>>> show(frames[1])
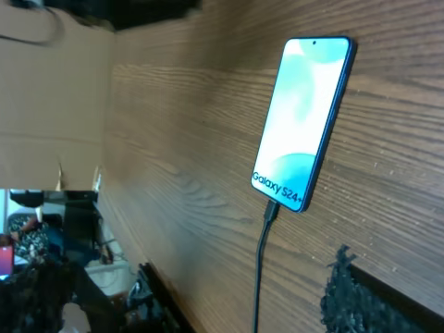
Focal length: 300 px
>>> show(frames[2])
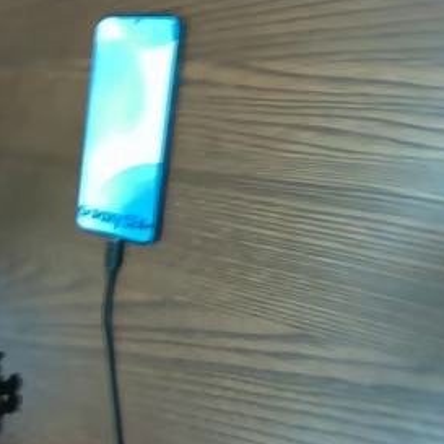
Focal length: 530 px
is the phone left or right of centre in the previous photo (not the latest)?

right

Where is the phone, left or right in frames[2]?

left

